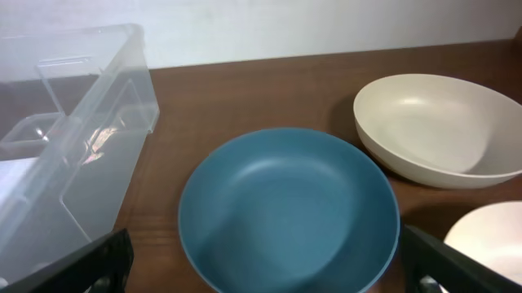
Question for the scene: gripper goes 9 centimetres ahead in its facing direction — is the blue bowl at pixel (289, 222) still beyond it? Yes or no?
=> yes
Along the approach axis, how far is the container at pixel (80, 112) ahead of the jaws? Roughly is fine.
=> 16 centimetres
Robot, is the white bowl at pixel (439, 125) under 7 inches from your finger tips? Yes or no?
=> no
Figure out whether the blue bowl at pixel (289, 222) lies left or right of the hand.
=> right
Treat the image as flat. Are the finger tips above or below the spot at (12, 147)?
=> below
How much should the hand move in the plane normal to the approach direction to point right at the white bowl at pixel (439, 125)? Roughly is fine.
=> 26 centimetres right / 6 centimetres down
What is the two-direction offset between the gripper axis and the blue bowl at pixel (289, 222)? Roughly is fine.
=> 3 centimetres right / 12 centimetres down
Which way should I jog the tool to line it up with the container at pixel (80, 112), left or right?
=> left
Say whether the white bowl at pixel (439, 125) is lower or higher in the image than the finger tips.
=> higher
